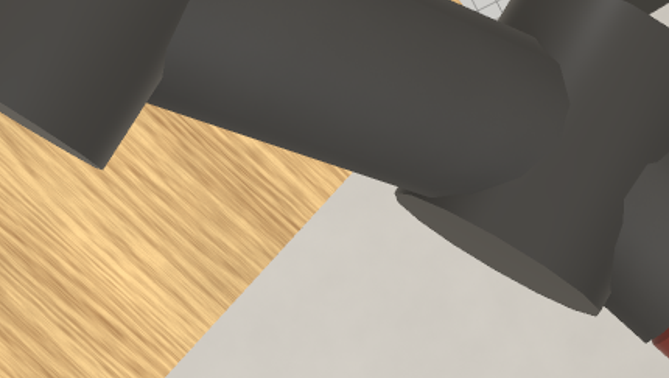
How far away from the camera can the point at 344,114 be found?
41.6 centimetres

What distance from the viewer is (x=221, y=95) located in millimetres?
401

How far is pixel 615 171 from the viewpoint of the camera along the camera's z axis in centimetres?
45.9

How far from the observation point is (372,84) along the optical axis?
41.5cm

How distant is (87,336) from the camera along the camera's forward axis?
61.8 cm

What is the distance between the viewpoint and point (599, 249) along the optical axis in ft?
1.515

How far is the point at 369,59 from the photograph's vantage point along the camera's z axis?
0.412 meters

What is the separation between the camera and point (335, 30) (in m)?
0.405

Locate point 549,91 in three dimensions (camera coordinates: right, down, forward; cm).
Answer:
(7.2, -3.3, 45.4)

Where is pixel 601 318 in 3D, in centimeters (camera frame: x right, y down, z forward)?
(28.5, 13.8, 145.2)

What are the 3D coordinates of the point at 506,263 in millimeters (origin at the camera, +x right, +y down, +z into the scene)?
(63, 27, 499)

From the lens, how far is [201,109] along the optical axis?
1.338 ft
